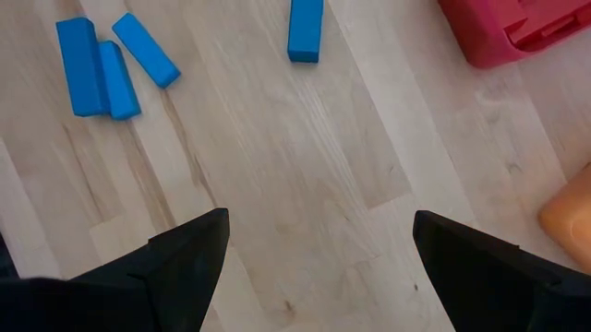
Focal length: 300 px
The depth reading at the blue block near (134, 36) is twenty-nine centimetres.
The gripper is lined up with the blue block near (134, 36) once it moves seventeen centimetres left and eight centimetres up.
